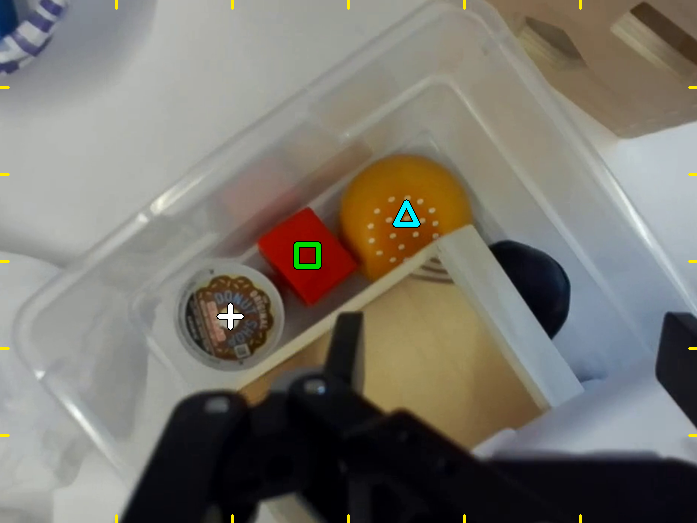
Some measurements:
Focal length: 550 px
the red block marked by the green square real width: 3.9 cm
